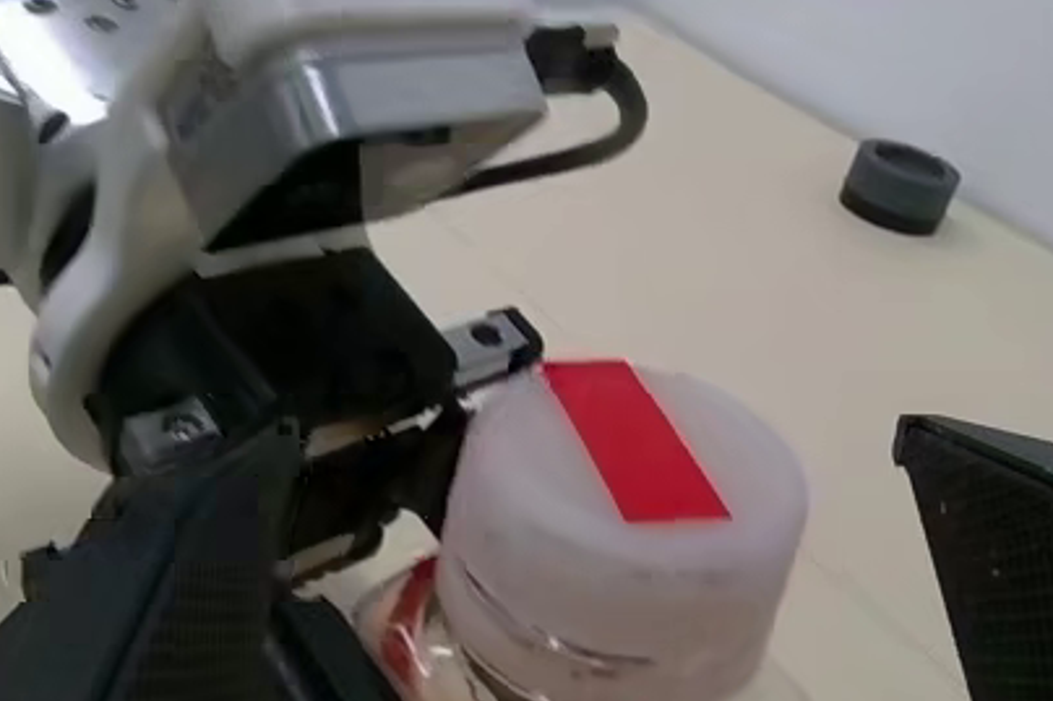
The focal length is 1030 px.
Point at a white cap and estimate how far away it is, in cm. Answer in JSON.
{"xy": [626, 624], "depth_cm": 10.1}
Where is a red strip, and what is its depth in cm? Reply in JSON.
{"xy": [650, 470], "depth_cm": 10.7}
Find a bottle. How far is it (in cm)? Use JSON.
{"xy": [574, 652], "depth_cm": 10.4}
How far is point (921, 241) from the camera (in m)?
0.596
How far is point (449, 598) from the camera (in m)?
0.116
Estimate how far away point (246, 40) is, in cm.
11.5
